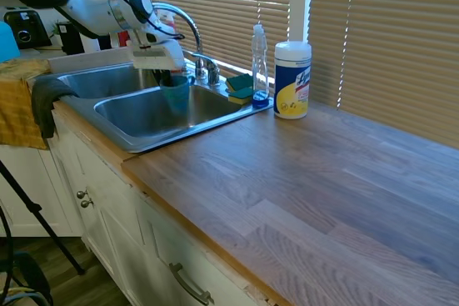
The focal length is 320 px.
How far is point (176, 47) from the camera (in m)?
0.864
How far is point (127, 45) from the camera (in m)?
0.937
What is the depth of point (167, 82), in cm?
95.6
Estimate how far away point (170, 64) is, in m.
0.882
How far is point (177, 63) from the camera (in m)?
0.871
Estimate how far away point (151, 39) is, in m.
0.844
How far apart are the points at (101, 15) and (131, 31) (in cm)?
11.7
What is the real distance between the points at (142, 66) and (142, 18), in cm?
21.1
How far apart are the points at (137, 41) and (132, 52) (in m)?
0.093
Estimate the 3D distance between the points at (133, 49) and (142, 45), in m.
0.073
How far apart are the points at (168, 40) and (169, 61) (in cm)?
5.3
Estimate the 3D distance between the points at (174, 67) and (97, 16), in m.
0.210
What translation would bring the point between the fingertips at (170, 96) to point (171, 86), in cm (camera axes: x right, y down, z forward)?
0.9, -2.5, -2.2
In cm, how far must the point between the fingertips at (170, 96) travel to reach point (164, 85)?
4.2
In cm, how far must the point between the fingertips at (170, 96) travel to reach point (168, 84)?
4.3
